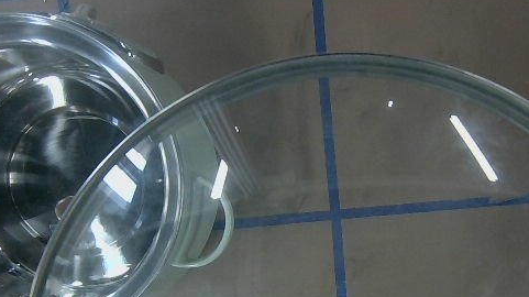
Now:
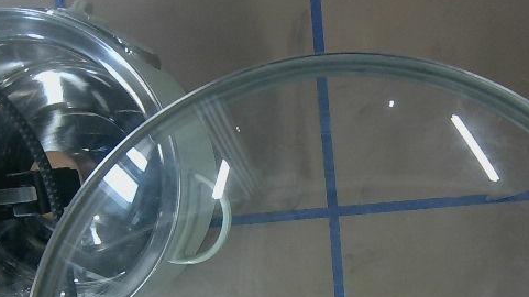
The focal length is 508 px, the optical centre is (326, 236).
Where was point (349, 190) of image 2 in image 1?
[351, 192]
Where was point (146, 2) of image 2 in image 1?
[149, 6]
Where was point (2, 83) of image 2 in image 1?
[6, 87]
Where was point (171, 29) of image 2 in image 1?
[173, 32]
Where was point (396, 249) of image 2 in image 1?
[398, 251]
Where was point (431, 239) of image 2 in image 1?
[433, 241]
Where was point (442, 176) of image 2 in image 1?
[444, 179]
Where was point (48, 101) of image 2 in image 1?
[52, 106]
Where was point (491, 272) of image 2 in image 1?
[493, 274]
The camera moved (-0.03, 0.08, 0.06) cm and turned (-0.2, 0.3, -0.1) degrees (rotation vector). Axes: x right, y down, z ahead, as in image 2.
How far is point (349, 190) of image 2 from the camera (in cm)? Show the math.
Same point in image 1: (351, 192)
Lens distortion: small
With the camera's turn undone = (351, 192) rotated by (0.2, -0.3, 0.1) degrees = (348, 190)
Shift in x = 348 − 349 = -1 px, too small to triangulate
Depth ≈ 49.6 cm
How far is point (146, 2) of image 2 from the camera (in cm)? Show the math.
Same point in image 1: (149, 6)
Lens distortion: small
With the camera's turn undone = (149, 6) rotated by (0.2, -0.3, 0.1) degrees = (146, 3)
Shift in y = 3 − 2 = 1 px, too small to triangulate
Depth ≈ 47.8 cm
